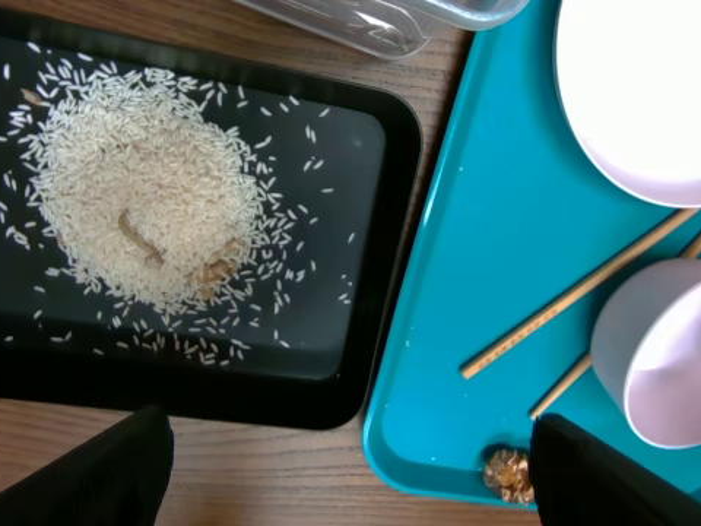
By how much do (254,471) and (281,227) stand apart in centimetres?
16.9

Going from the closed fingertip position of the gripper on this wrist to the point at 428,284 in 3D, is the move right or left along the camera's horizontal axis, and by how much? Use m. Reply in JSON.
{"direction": "right", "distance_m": 0.048}

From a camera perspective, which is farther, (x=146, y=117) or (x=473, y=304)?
(x=473, y=304)

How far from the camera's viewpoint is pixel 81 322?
276 mm

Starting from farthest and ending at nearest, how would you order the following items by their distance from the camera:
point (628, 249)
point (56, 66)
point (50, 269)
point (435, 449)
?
point (435, 449) > point (628, 249) > point (50, 269) > point (56, 66)

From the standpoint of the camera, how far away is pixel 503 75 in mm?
264

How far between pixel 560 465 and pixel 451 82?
0.744 ft

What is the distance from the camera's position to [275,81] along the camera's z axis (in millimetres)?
251

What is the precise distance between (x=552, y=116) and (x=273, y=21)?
164mm

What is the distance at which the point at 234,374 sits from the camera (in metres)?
0.296

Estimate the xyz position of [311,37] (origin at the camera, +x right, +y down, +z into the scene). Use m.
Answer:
(-0.020, -0.118, 0.249)

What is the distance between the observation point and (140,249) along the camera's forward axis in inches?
10.54

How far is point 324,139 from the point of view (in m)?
0.263

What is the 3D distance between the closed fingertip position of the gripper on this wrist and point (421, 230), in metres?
0.191

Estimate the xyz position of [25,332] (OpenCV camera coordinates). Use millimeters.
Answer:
(-189, 40, 275)

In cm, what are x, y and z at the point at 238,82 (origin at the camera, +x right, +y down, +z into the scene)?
(-5.9, -9.5, 25.1)

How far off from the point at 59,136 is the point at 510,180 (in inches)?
9.85

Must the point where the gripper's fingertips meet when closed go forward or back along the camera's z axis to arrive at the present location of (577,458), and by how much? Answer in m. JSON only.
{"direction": "back", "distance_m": 0.019}

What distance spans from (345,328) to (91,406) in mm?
159

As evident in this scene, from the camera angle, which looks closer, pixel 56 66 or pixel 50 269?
pixel 56 66

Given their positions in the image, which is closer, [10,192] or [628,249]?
[10,192]

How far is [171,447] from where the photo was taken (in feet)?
0.323

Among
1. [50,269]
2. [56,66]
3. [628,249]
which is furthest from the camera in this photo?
[628,249]

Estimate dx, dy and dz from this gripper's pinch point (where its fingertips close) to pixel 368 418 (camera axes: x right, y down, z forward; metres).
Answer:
(0.012, 0.065, 0.206)

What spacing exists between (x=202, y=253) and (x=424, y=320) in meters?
0.140

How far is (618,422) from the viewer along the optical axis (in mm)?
338

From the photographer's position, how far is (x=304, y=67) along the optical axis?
9.94 inches
